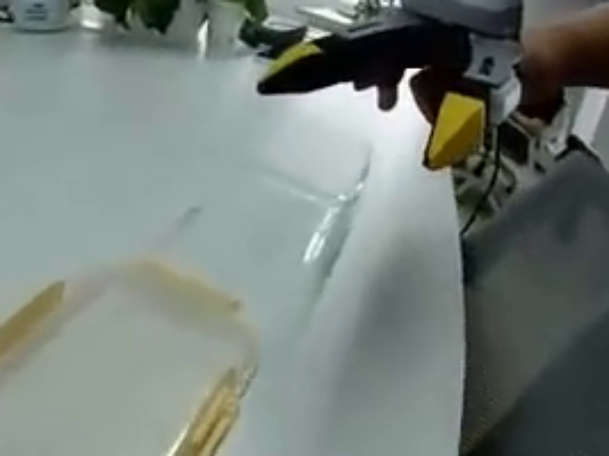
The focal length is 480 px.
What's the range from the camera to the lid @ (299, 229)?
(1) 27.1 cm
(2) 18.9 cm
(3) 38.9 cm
(3) 38.9 cm
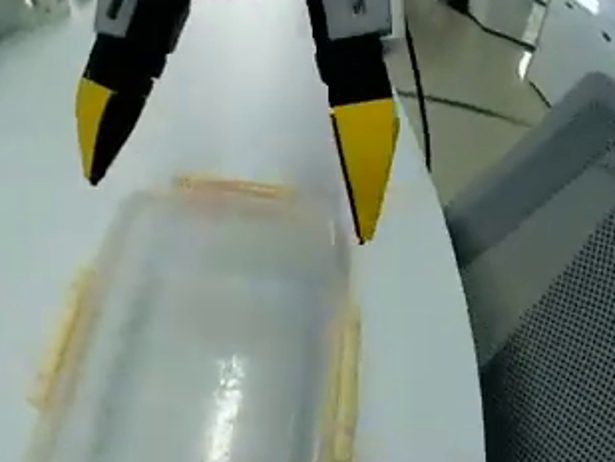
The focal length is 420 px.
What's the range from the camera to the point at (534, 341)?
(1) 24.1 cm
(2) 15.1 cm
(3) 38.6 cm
(1) 24.1 cm
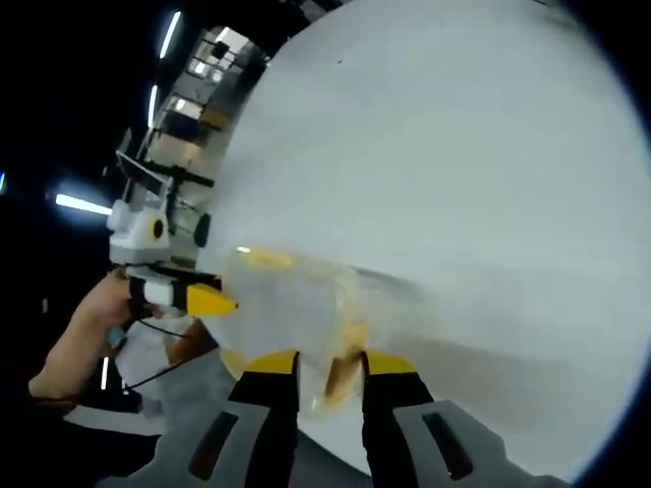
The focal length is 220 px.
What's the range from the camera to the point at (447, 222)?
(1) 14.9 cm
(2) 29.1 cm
(1) 14.9 cm
